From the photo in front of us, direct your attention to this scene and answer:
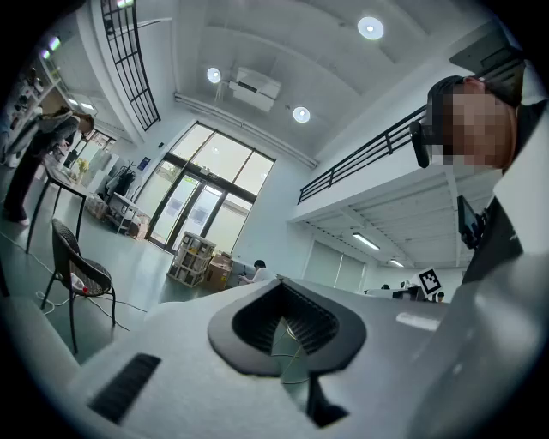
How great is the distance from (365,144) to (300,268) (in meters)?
3.939

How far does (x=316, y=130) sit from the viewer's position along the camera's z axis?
428.8 cm

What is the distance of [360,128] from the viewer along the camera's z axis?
290.2 cm

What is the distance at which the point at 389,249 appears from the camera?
3575 millimetres

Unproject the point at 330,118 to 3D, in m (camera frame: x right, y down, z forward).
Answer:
(1.765, -3.415, 3.671)

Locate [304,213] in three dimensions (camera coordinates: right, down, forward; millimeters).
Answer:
(649, -96, 3373)

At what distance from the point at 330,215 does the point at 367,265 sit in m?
3.943

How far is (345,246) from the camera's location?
196.44 inches

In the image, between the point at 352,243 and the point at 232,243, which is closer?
the point at 232,243

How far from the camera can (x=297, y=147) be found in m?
4.732

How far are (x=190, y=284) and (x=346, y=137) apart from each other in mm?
5499

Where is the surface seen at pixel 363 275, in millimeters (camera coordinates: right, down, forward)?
(3826, 2661, 5045)

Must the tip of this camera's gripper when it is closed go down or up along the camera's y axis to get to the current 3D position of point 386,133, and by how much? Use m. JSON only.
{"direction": "up", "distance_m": 1.705}

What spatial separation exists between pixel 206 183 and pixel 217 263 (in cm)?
266.5

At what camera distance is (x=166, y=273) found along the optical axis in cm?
182.8

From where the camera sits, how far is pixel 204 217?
3681mm

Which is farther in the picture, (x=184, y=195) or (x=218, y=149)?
(x=218, y=149)

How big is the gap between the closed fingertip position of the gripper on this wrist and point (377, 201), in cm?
276.7

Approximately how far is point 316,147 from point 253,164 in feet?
8.700

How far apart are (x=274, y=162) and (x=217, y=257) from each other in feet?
12.608

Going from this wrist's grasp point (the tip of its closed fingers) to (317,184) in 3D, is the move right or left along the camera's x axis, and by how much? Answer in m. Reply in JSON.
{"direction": "right", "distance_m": 1.188}

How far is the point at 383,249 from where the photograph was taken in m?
3.811

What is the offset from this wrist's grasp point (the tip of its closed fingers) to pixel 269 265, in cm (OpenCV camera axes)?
(-29.4, 137.7, 362.4)

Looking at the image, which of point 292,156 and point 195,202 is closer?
point 195,202

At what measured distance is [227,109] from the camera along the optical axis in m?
3.932
